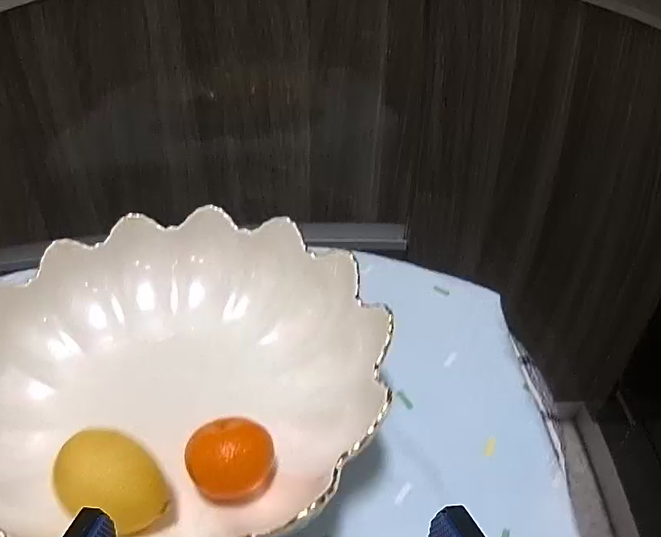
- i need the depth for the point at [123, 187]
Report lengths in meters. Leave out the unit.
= 0.532
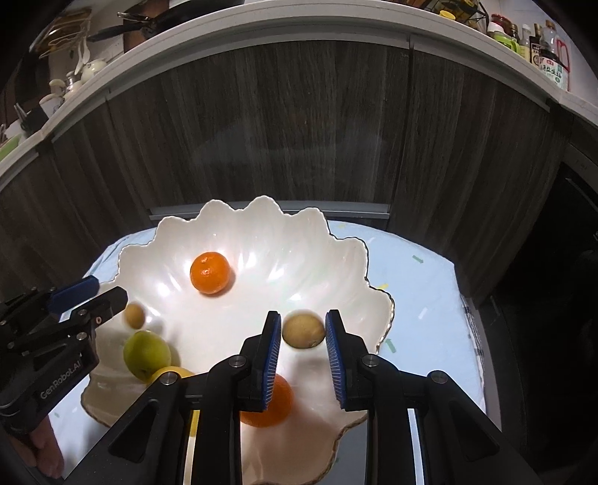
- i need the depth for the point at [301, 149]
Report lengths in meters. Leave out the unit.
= 0.367
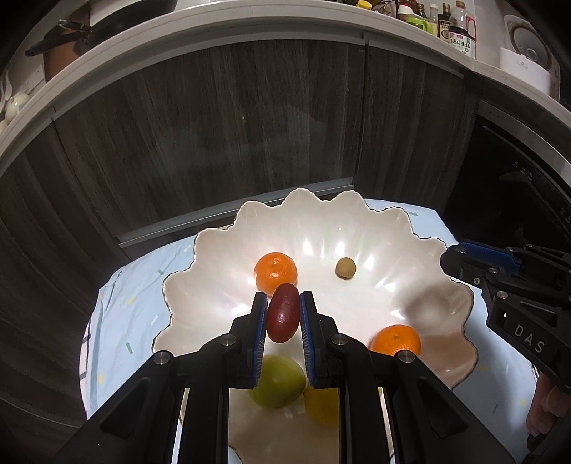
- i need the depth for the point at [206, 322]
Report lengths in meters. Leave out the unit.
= 0.192
